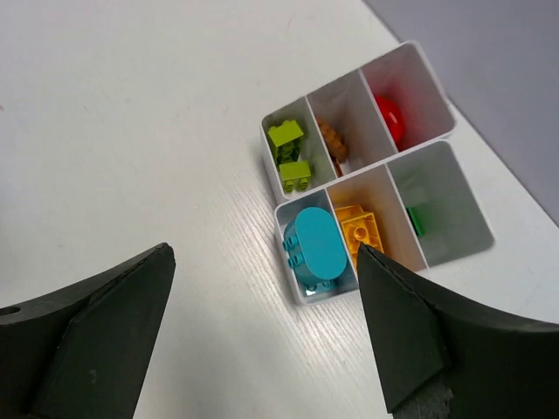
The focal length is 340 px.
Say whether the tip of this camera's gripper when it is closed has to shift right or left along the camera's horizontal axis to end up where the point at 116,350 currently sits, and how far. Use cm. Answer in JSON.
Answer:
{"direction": "left", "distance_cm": 4.1}

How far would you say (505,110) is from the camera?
0.383 m

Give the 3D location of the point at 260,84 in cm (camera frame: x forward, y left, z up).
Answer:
(43.6, 2.4, 16.7)

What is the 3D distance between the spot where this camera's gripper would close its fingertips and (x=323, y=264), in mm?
140

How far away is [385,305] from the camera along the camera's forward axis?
11.2 centimetres

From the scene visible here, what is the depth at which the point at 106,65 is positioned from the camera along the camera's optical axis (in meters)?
0.436

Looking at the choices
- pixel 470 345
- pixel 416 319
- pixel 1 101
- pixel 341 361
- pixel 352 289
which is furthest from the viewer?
pixel 1 101

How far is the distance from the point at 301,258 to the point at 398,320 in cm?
18.2

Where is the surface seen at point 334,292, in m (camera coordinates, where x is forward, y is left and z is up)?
(0.299, -0.047, -0.068)

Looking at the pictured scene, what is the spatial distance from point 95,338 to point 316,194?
0.240 m

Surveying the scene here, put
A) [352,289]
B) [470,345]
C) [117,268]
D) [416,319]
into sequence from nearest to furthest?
[470,345] → [416,319] → [117,268] → [352,289]

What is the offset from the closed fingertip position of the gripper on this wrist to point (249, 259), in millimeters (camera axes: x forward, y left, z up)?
(224, 27, -32)

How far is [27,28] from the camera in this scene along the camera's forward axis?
447mm

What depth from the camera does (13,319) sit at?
69 mm

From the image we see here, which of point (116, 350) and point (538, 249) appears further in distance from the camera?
point (538, 249)

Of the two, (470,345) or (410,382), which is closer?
(470,345)

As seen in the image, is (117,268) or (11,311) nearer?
(11,311)

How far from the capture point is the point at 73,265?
0.363m

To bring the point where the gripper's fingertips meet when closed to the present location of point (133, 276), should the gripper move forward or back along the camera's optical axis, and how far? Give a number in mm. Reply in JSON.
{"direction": "back", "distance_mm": 41}

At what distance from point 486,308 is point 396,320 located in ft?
0.083

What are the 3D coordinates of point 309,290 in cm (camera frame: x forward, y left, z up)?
(30.8, -2.7, -6.8)

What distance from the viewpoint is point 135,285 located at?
110mm

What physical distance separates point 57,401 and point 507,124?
46.7 cm

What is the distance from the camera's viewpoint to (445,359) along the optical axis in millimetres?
73

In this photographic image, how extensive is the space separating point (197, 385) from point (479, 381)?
32.9 cm

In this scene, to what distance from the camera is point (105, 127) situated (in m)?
0.411

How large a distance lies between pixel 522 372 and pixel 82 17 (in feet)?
1.911
